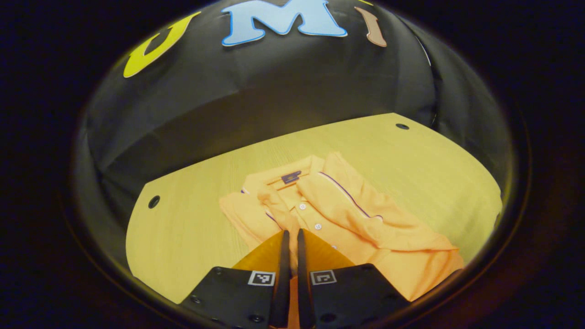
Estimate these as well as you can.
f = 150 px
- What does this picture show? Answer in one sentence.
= A fisheye view from a gripper shows an orange collared shirt lying on a light wooden table, with a black backdrop and colourful letters behind it.
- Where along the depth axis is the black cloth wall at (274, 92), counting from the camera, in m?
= 0.391
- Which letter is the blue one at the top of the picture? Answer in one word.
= M
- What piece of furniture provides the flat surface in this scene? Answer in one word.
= Table
